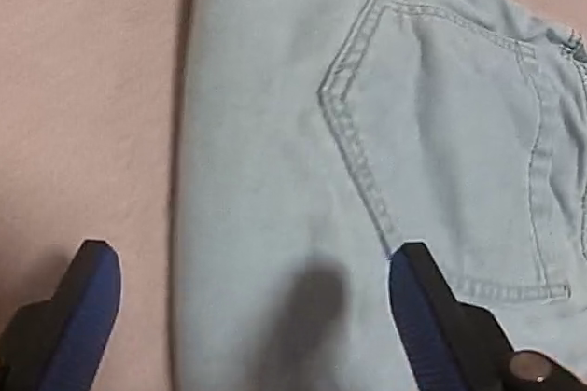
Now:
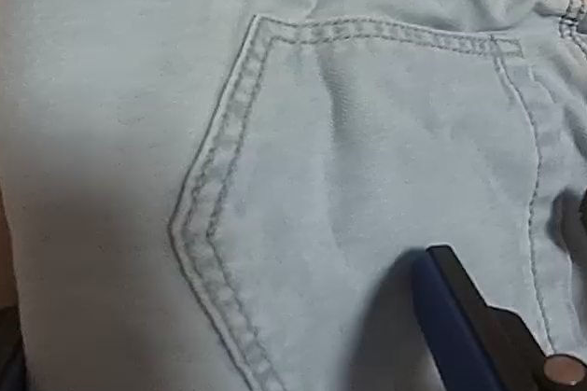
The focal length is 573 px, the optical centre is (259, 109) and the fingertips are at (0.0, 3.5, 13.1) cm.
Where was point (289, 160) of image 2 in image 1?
[393, 73]
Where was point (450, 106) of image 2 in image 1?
[488, 65]
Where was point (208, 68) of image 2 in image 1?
[346, 11]
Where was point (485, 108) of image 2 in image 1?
[509, 76]
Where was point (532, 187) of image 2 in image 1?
[534, 139]
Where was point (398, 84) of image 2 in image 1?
[459, 45]
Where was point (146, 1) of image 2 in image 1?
out of view
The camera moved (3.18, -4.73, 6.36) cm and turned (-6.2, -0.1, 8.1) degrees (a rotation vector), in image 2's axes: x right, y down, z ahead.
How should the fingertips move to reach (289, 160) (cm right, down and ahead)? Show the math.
In image 1: (393, 73)
Lens distortion: small
Corrected for the turn = (393, 73) rotated by (6.2, 0.1, -8.1) degrees = (385, -9)
Parallax in y = -9 − 160 = -169 px
Pixels from centre = -9 − 109 = -118 px
Depth = (focal length × move down − pixels from centre × move ahead) / parallax = (573 × (-4.73) − (-118) × 6.36) / (-169) = (-2710.29 − (-750.48)) / (-169) = -1959.81 / (-169) = 11.6 cm
Right of the camera = (x − centre x) × depth / focal length = (289 − 259) × 11.6 / 573 = 0.6 cm
Down from the camera = (y − centre y) × depth / focal length = (160 − 109) × 11.6 / 573 = 1.0 cm
Offset = (right, down, depth) − fingertips = (0.6, 1.0, 11.6) − (0.0, 3.5, 13.1) = (0.6, -2.5, -1.5) cm
Between the fingers? no
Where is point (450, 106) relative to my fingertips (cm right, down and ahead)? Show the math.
In image 1: (488, 65)
Lens distortion: significant, but it mostly cancels in the depth
Corrected for the turn = (488, 65) rotated by (6.2, 0.1, -8.1) degrees = (480, -31)
Parallax in y = -31 − 106 = -137 px
Pixels from centre = -31 − 109 = -140 px
Depth = (focal length × move down − pixels from centre × move ahead) / parallax = (573 × (-4.73) − (-140) × 6.36) / (-137) = (-2710.29 − (-890.4)) / (-137) = -1819.89 / (-137) = 13.3 cm
Right of the camera ≈ 4.6 cm
Down from the camera ≈ -0.1 cm
Offset = (right, down, depth) − fingertips = (4.6, -0.1, 13.3) − (0.0, 3.5, 13.1) = (4.6, -3.6, 0.2) cm
Between the fingers? no
